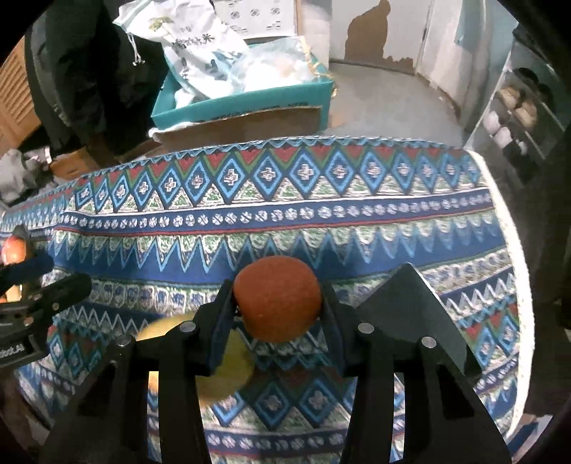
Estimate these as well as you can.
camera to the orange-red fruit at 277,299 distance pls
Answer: In this image, the depth of the orange-red fruit at 277,299 is roughly 93 mm.
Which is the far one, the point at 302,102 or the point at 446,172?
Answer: Of the point at 302,102 and the point at 446,172, the one farther from the camera is the point at 302,102.
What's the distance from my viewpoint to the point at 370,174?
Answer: From the lens, the point at 370,174 is about 203 mm away.
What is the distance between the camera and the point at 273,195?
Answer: Judging by eye, the point at 273,195 is 207 mm from the camera.
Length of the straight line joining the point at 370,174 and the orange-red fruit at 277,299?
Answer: Measured in 3D, the distance from the point at 370,174 to the orange-red fruit at 277,299 is 169 mm.
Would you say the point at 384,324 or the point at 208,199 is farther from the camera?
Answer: Between the point at 208,199 and the point at 384,324, the one that lies farther from the camera is the point at 208,199.
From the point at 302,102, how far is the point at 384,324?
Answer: The segment joining the point at 302,102 and the point at 384,324 has a length of 381 mm.
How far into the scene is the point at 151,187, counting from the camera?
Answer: The camera sees the point at 151,187 at a depth of 216 mm.
